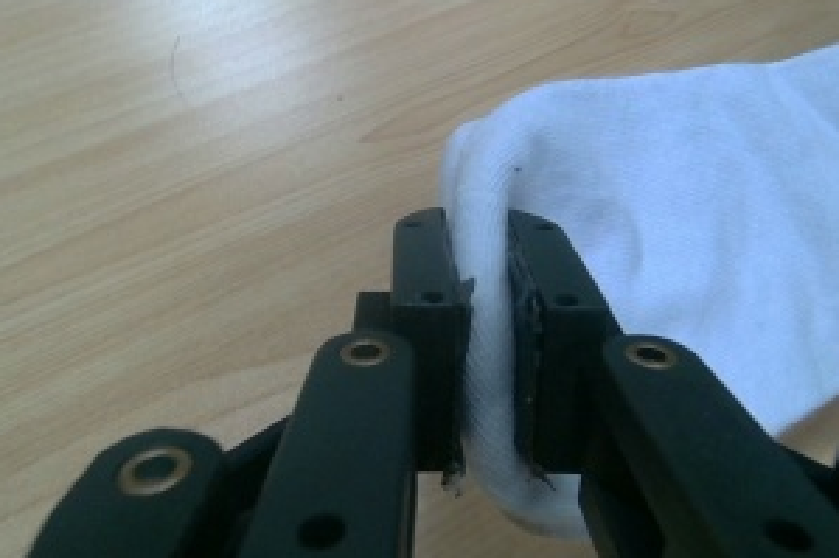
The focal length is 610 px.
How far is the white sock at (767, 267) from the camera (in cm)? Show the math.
Physical size ≈ 7.7 cm
Opposite edges: (701, 69), (814, 407)
Size in pixels = √((814 − 701)² + (407 − 69)²) = 356 px
Distance from the camera = focal length × physical size / size in pixels = 610 × 7.7 / 356 = 13.2 cm
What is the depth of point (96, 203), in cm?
19.9
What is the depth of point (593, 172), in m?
0.122
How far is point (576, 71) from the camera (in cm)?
24.4
